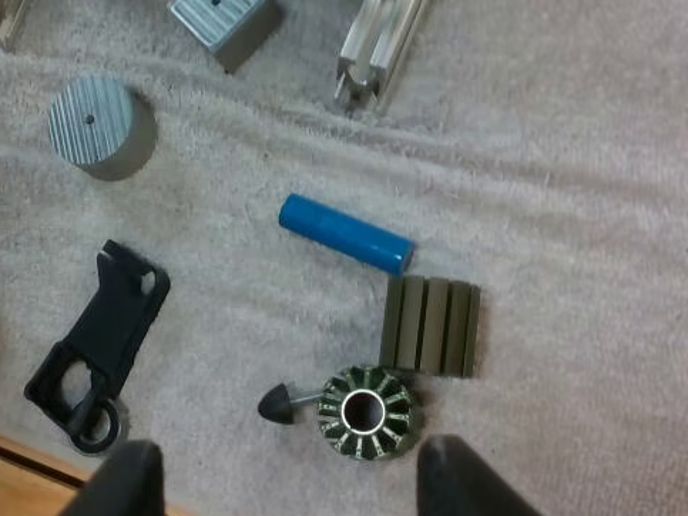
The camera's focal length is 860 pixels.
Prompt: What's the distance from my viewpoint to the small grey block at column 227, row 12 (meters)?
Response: 0.435 m

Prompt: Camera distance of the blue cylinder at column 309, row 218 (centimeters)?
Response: 41.7 cm

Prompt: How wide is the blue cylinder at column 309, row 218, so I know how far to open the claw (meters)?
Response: 0.017 m

